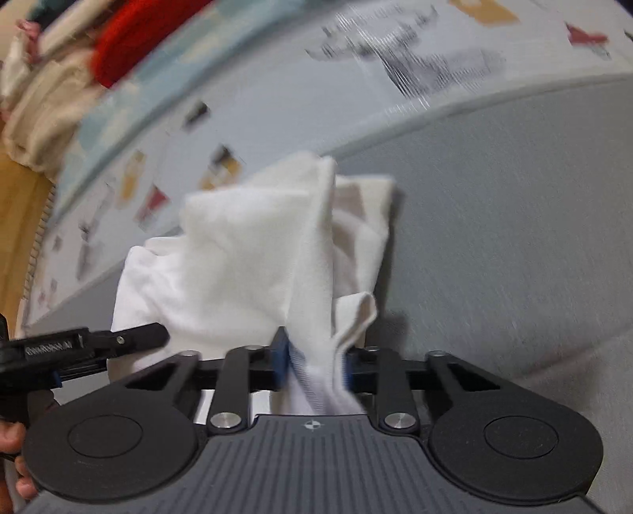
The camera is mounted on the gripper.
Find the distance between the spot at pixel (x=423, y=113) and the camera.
20.4 cm

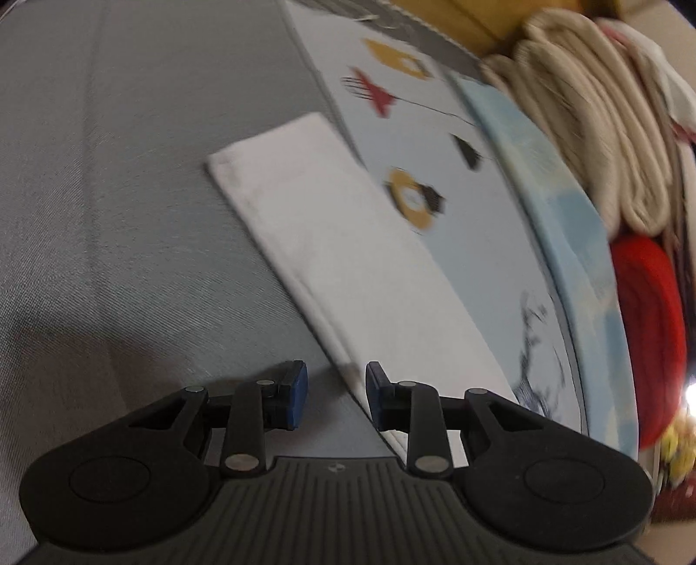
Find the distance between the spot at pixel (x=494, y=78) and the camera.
60.3 cm

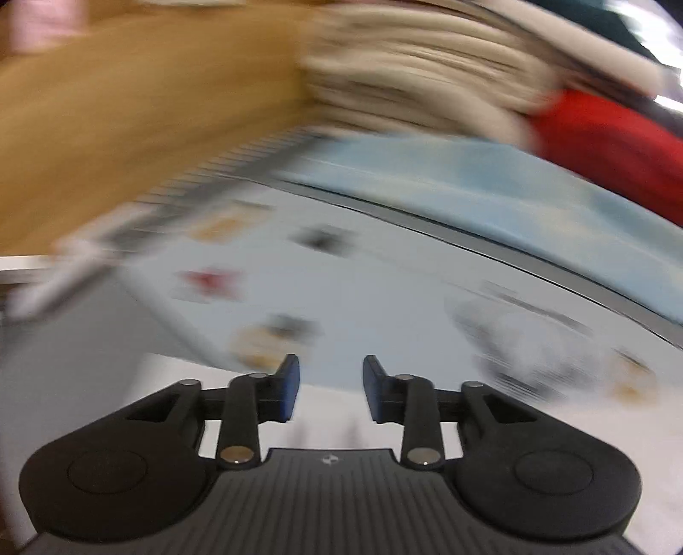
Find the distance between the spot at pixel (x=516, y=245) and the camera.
40.4 cm

